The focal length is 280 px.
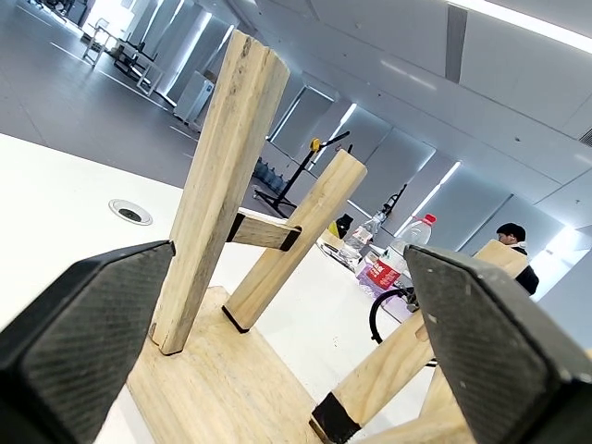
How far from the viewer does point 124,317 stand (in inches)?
2.80

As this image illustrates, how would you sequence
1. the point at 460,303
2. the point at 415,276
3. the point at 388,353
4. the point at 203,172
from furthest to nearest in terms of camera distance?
the point at 388,353 > the point at 203,172 > the point at 415,276 > the point at 460,303

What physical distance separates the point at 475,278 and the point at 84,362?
0.086 metres

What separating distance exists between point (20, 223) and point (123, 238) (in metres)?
0.097

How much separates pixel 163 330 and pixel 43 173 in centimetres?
28.6

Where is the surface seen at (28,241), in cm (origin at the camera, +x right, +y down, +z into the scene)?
(-24.5, 0.5, 25.3)

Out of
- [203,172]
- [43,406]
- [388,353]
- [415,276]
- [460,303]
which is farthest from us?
[388,353]

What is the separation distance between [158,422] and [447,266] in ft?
0.696

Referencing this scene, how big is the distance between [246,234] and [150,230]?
23.7cm

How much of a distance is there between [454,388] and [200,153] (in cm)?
18.4

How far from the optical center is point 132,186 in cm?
47.5

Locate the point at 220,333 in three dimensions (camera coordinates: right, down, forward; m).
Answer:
(-0.081, 0.102, 0.296)

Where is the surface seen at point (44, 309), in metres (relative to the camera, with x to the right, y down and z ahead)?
(-0.047, 0.014, 0.052)

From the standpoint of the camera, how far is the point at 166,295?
220 millimetres

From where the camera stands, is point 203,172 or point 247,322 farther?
point 247,322

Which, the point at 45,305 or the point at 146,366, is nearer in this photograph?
the point at 45,305

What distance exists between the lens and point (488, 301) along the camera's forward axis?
0.059 meters

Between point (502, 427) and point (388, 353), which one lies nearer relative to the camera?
point (502, 427)

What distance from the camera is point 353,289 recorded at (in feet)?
2.788

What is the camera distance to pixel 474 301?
62 millimetres

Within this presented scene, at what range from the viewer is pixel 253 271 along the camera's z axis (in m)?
0.314

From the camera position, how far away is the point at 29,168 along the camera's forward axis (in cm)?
33.4

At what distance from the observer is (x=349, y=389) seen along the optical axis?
25.7 centimetres
